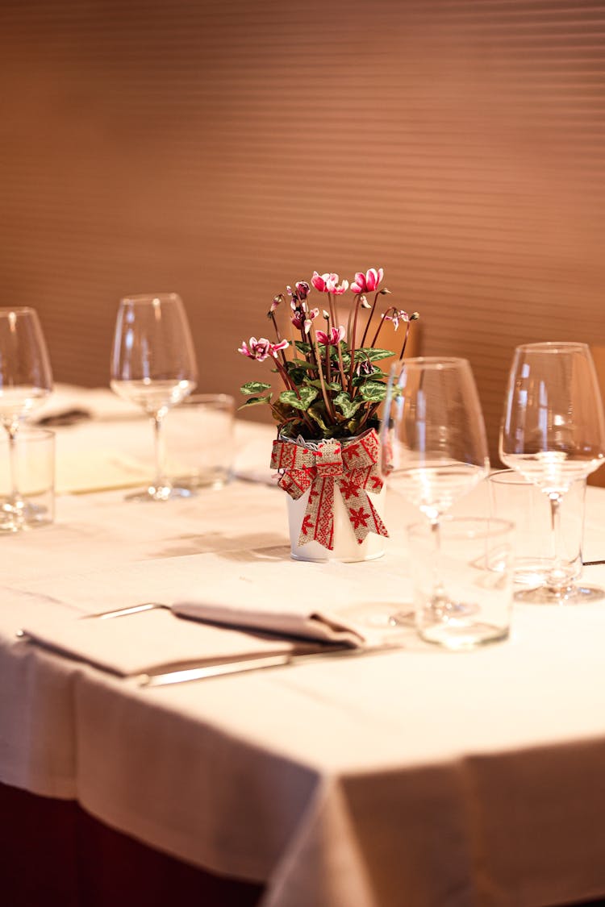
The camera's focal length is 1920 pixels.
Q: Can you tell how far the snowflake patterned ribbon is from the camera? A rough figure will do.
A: Around 5 ft.
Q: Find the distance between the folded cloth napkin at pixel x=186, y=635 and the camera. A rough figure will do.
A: Around 5 ft.
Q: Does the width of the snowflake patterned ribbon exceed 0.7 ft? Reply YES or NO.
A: NO.
